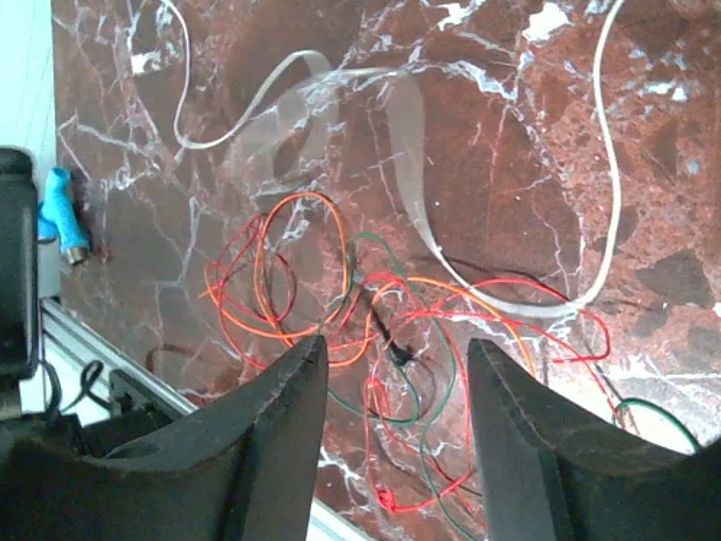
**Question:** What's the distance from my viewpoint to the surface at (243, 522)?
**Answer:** ~7.2 centimeters.

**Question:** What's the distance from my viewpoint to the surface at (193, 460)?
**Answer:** ~6.8 centimeters.

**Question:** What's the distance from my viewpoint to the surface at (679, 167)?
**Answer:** ~22.2 centimeters.

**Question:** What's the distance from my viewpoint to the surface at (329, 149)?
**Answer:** ~36.2 centimeters.

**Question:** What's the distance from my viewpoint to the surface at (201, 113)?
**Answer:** ~45.5 centimeters.

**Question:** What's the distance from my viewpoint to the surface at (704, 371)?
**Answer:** ~22.4 centimeters.

